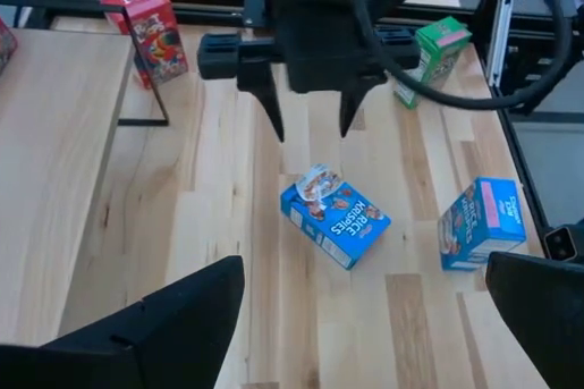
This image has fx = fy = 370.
In terms of the image's left and right, which way does the blue cereal box at pixel <326, 208> go to reach the red box at pixel <152, 17>?

left

Toward the blue cereal box at pixel <326, 208>, does the red box at pixel <152, 17> need to move up or down in the image?

down

Based on the photo, is the blue cereal box at pixel <326, 208> narrow enough to grip with fingers that open to 10 cm?

yes

